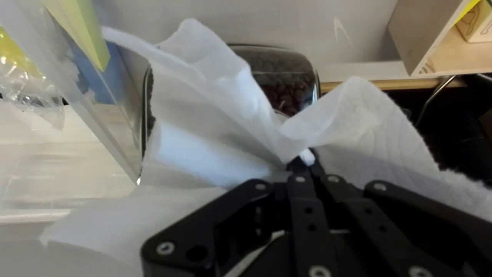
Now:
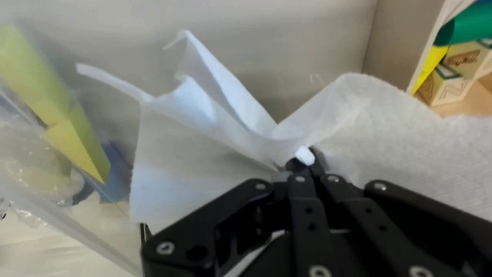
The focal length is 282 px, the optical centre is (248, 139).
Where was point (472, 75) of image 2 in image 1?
out of view
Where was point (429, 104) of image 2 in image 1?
[467, 40]
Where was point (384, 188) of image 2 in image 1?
on the gripper
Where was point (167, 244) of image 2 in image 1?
on the gripper
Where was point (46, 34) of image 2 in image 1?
out of view
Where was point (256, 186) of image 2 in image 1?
on the gripper
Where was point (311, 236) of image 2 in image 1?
on the gripper
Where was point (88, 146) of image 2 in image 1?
[89, 22]
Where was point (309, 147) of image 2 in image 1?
moved
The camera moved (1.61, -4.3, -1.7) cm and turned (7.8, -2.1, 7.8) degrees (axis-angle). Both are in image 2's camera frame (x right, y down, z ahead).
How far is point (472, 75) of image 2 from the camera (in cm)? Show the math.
Same point in image 1: out of view, so can't triangulate
Depth by eye ≈ 22.6 cm
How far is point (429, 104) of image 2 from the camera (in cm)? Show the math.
Same point in image 1: (467, 40)
Lens distortion: small
Corrected for the turn = (467, 40) rotated by (-7.8, 2.1, -7.8) degrees = (461, 51)
Parallax in y = 51 - 104 = -53 px
Pixels from centre = 51 - 139 = -88 px
Depth = (focal length * move down - pixels from centre * move ahead) / parallax = (282 * (-4.3) - (-88) * (-1.7)) / (-53) = (-1212.6 - 149.6) / (-53) = -1362.2 / (-53) = 25.7 cm
